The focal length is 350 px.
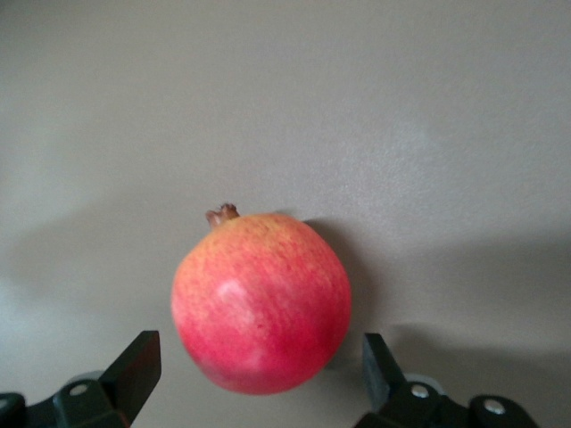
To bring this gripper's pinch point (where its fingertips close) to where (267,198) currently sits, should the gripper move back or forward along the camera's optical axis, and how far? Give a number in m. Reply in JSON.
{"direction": "forward", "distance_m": 0.036}

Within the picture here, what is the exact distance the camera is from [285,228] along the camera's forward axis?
0.466 ft

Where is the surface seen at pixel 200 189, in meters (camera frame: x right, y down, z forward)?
(-0.056, -0.017, 0.222)

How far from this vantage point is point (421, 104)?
0.528ft

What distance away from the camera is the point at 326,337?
13.3 cm

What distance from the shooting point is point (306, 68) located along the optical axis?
188 mm

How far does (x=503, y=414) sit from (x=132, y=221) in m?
0.241

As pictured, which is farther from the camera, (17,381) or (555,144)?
(17,381)

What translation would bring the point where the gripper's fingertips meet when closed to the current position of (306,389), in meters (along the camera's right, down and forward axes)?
(0.021, 0.036, 0.025)

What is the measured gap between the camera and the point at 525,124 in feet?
0.465

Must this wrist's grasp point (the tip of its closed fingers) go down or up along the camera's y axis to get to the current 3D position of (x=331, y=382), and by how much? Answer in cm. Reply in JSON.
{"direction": "down", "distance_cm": 2.9}

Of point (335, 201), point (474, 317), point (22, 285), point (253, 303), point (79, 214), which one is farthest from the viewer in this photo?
point (22, 285)

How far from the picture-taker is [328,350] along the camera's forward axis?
13.7 cm

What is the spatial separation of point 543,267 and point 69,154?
0.335 meters

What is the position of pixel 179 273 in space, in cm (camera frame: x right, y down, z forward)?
(-4.6, 2.5, 14.8)

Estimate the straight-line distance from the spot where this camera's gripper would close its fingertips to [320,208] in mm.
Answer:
73

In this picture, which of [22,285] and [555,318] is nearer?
[555,318]

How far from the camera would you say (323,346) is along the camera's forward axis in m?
0.133

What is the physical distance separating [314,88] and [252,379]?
0.475ft

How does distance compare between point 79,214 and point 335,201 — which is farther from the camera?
point 79,214

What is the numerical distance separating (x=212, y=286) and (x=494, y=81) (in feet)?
0.478

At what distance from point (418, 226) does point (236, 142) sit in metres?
0.115

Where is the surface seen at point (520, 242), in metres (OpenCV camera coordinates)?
(0.097, 0.012, 0.143)

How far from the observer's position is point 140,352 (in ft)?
0.424

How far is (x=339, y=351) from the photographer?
0.593 feet

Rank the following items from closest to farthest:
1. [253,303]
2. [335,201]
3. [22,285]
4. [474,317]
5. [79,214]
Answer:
[253,303], [474,317], [335,201], [79,214], [22,285]

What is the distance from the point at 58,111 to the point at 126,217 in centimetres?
12.8
